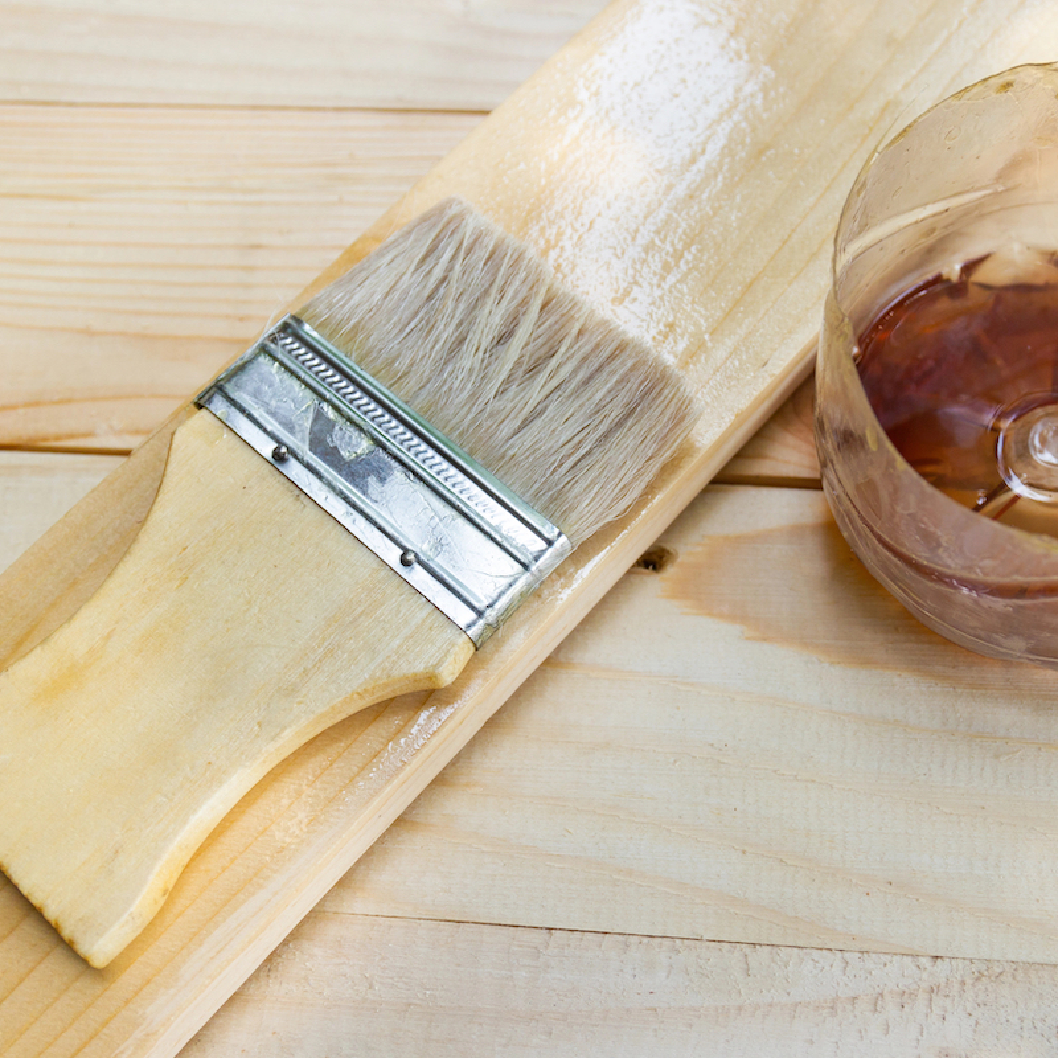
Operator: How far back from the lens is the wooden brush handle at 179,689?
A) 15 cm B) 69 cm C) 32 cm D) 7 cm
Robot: C
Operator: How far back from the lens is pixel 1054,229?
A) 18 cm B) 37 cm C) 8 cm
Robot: B
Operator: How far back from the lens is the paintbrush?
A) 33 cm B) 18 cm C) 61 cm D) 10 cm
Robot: A
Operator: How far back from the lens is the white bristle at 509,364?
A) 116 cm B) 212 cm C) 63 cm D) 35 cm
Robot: D
